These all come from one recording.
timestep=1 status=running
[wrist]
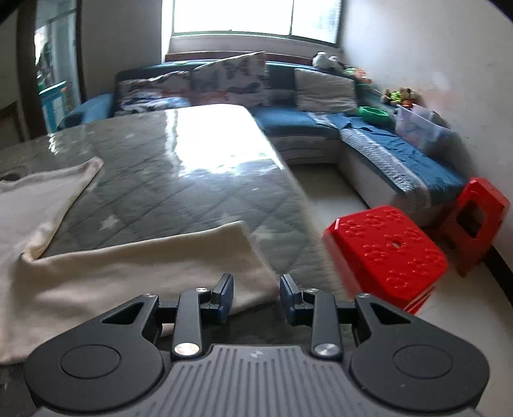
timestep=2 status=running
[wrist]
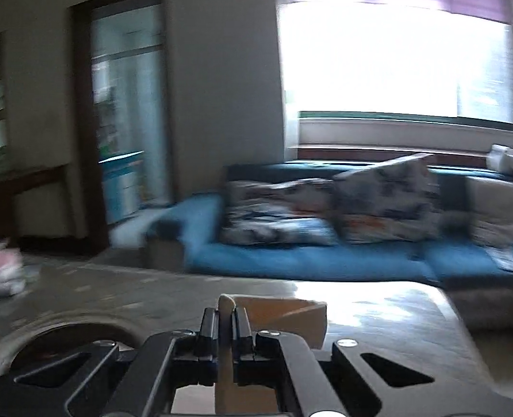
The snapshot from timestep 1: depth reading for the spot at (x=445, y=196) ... 3 ft
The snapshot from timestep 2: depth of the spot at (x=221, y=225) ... 7 ft
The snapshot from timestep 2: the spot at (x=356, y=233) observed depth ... 6 ft
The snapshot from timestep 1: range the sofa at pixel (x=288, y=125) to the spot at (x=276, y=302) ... 5 ft
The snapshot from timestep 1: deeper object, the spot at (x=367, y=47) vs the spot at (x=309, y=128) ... the spot at (x=367, y=47)
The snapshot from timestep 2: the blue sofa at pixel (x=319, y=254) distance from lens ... 6 ft
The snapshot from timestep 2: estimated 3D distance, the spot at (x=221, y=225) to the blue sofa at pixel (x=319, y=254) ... 2 ft
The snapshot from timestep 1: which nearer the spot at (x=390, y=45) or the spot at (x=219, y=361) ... the spot at (x=219, y=361)
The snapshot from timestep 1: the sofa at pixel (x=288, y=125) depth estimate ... 5 ft
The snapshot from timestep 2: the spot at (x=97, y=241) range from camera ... 9 ft
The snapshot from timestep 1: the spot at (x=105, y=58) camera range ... 5 ft
